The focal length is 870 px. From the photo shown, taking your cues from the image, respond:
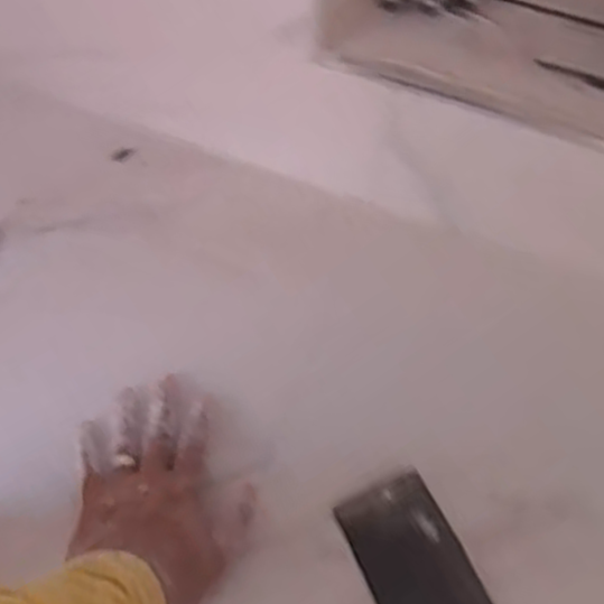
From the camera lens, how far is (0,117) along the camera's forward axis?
30.72 inches

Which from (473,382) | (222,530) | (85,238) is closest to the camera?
(222,530)

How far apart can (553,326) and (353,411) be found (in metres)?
0.16

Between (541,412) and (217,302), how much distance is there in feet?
0.87

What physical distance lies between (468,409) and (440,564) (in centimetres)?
11.0

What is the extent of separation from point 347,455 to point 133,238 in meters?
0.27

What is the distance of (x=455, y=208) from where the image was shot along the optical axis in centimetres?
68.8

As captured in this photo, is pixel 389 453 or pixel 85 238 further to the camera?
pixel 85 238

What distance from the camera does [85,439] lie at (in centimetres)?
62.8

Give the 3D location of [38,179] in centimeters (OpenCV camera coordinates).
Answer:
(-23.5, -10.9, 76.3)

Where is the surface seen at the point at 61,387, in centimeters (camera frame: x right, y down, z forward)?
(-18.2, 6.4, 65.7)

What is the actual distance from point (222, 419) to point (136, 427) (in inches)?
2.54

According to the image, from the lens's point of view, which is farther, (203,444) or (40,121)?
(40,121)

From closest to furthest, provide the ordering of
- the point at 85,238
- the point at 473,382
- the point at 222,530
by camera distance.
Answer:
the point at 222,530 < the point at 473,382 < the point at 85,238

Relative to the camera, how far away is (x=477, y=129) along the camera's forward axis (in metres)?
0.65

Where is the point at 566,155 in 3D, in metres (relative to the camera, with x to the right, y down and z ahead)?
(0.195, -0.108, 0.637)

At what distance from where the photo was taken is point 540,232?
0.65 meters

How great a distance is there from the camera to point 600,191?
0.64m

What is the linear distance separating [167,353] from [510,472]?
275mm

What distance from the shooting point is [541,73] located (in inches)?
24.78

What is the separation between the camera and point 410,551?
23.92 inches

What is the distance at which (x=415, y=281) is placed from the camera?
0.69 metres

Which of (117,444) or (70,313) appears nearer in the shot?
(117,444)
